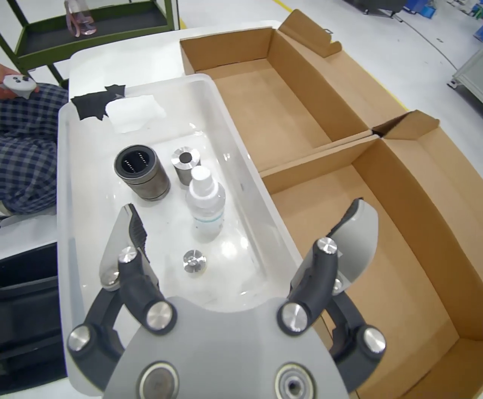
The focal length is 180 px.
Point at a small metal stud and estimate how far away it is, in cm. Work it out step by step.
Location: (194, 262)
Endpoints: (183, 261), (206, 261)
Apparent size = 206 - 183 = 23 px
Real size: about 2.4 cm
Distance from the camera = focal length * real size / apparent size = 180 * 2.4 / 23 = 18.8 cm
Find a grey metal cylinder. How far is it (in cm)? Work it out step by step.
Location: (185, 164)
Endpoints: (177, 174), (192, 148)
Apparent size = sqrt((192 - 177)^2 + (174 - 148)^2) = 30 px
Real size: about 4.2 cm
Distance from the camera = focal length * real size / apparent size = 180 * 4.2 / 30 = 25.2 cm
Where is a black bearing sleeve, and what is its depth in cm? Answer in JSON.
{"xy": [142, 172], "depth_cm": 21.4}
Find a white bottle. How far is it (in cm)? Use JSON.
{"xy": [205, 201], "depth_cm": 17.3}
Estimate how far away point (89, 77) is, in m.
0.377
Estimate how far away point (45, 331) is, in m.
0.413
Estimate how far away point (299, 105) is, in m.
0.369
